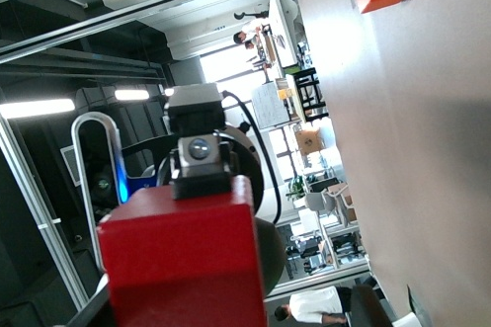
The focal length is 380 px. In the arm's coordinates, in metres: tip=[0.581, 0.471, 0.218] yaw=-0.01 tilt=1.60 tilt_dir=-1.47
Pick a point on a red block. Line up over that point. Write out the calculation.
Red block: at (181, 261)
Where the gripper would land: right of the image
Offset right in the image ≈ -0.035 m
Offset up in the image ≈ 0.030 m
Image right, in the arm's axes = (cos(yaw), sin(yaw)) = (cos(-0.01), sin(-0.01)) = (1.000, -0.010)
Image up, in the arm's axes = (-sin(yaw), cos(yaw)) = (0.010, 1.000)
Move = offset right * image right + offset up * image up = -0.035 * (1.000, -0.010) + 0.030 * (0.010, 1.000) = (-0.035, 0.030) m
Goal = tip + move = (0.581, 0.471) + (-0.035, 0.030) = (0.546, 0.501) m
Length of the move = sqrt((-0.035)^2 + 0.030^2) = 0.046 m
Lined up before moving (within 0.02 m)? 0.046 >= 0.02, so no
